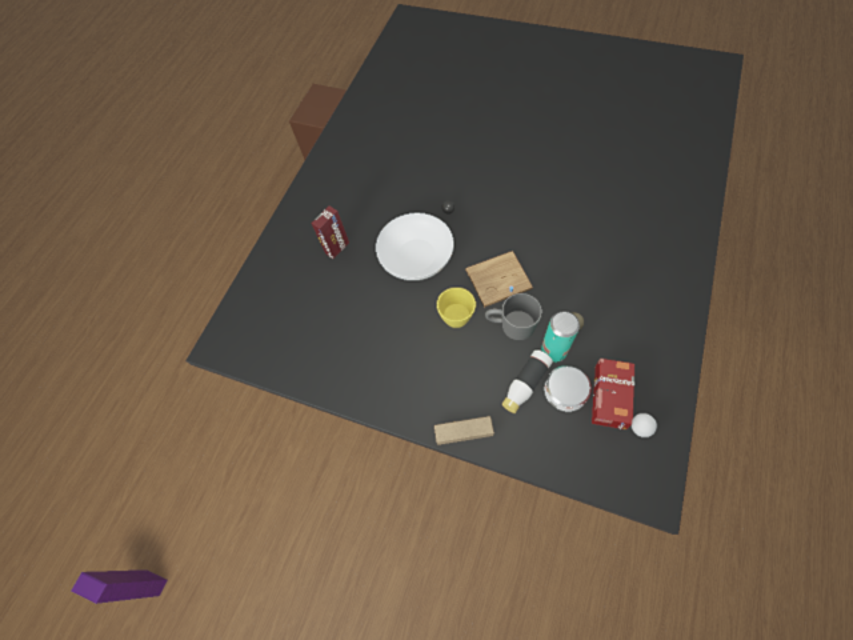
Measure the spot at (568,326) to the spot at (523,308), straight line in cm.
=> about 16.7 centimetres
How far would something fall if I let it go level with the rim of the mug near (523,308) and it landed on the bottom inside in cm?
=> about 6.8 centimetres
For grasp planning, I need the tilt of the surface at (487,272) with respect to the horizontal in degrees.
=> about 0°
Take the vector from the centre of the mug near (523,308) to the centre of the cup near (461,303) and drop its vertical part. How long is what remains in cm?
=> about 13.5 centimetres
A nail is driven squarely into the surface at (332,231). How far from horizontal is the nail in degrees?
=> about 0°
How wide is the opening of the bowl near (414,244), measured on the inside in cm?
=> about 17.3 centimetres
